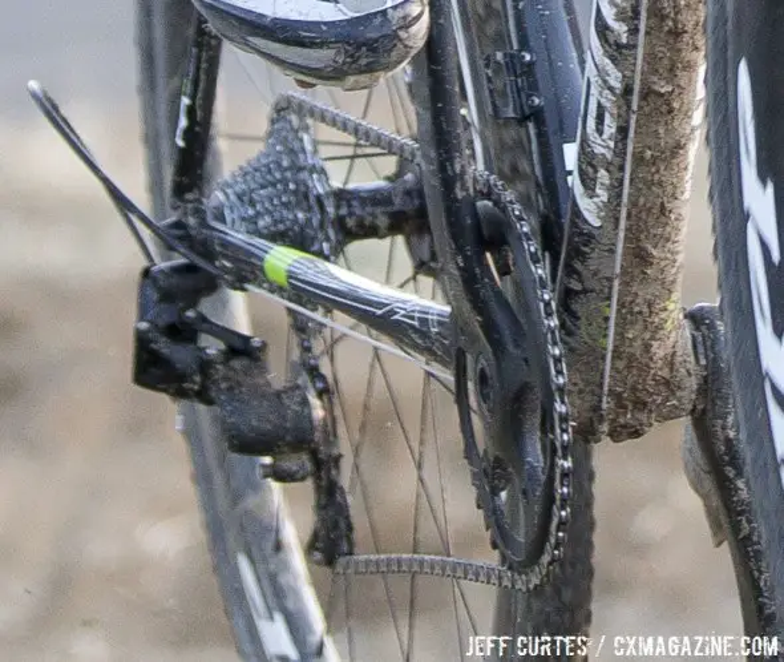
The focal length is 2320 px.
What depth does the camera see the rear derailleur at? 1029 millimeters.
